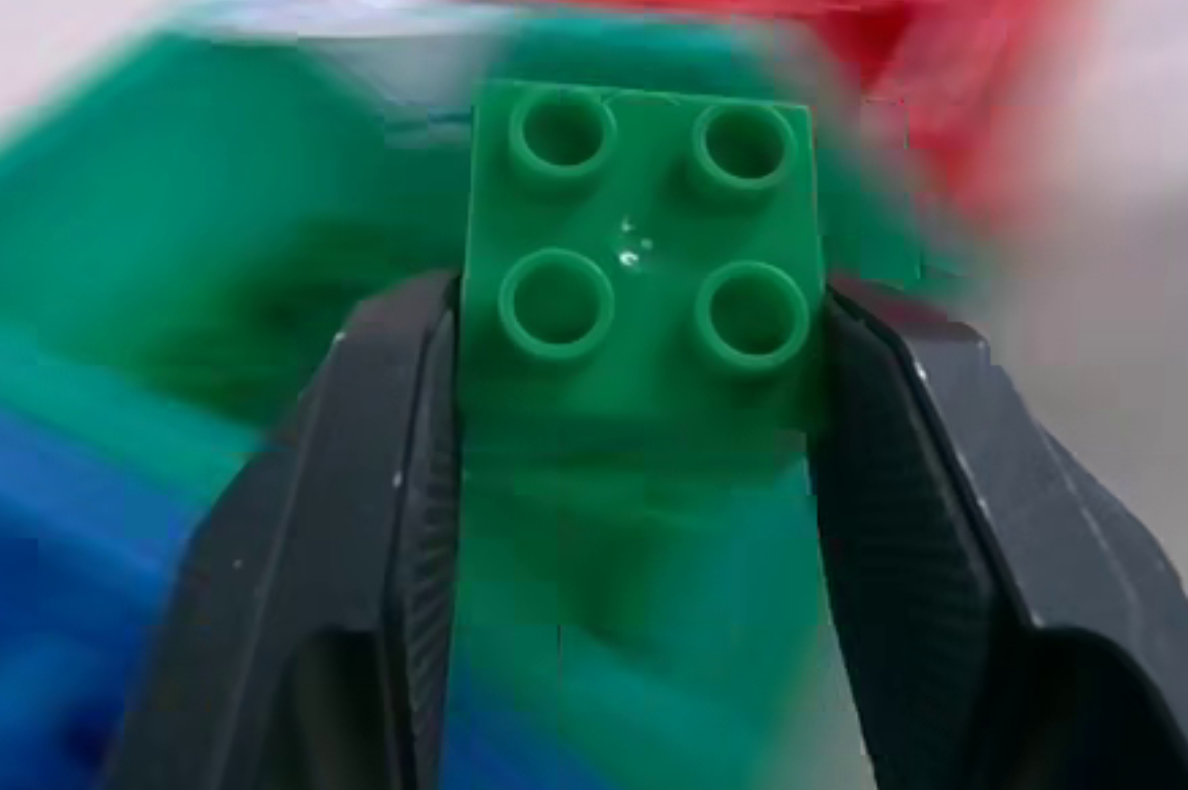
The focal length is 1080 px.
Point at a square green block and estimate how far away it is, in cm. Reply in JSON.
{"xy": [645, 247], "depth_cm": 9.6}
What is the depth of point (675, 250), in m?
0.096
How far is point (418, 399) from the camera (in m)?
0.076
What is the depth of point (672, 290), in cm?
9.5
